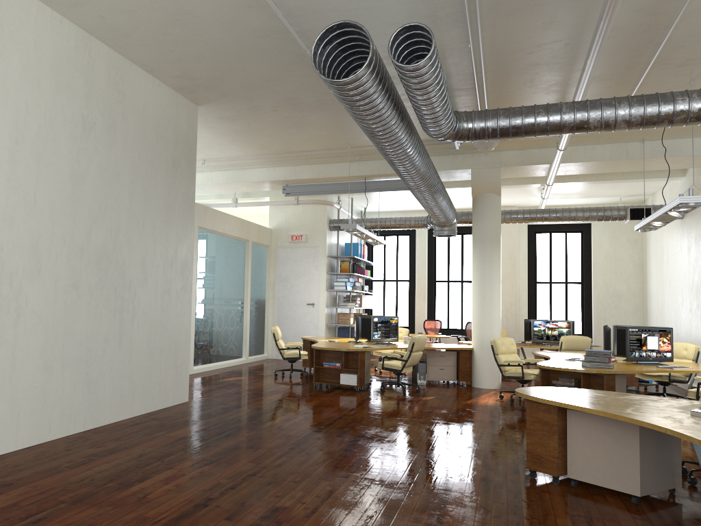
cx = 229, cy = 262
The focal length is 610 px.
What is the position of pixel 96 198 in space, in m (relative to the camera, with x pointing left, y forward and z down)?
(1.52, 6.96, -0.73)

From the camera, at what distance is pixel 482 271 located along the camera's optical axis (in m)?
11.6

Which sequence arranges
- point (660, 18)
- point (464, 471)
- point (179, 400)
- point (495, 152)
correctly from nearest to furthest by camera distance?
point (464, 471) < point (660, 18) < point (179, 400) < point (495, 152)

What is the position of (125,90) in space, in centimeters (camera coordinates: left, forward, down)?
(128, 749, -213)

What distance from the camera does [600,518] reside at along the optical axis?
4.38 metres

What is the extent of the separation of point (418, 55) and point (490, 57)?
234 centimetres

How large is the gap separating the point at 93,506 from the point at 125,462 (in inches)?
46.6

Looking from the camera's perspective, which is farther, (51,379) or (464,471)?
(51,379)

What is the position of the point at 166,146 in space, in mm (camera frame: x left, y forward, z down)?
(873, 8380, -1611)

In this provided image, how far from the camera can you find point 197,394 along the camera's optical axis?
31.8ft

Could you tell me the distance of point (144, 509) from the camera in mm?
4270

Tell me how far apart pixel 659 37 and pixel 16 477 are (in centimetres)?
774

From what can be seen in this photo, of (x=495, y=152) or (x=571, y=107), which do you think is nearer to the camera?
(x=571, y=107)

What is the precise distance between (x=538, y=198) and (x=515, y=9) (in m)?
11.4

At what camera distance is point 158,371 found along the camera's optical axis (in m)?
8.20

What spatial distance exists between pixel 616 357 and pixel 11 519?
10194 mm

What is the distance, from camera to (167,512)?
4227 mm

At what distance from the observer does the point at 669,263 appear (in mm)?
13550

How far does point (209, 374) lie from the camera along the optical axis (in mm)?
12271

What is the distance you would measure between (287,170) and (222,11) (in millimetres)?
7003

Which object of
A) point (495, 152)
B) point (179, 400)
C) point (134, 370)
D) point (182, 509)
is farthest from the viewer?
point (495, 152)

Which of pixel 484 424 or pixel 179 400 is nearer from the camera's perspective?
pixel 484 424

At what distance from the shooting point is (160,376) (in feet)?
27.0
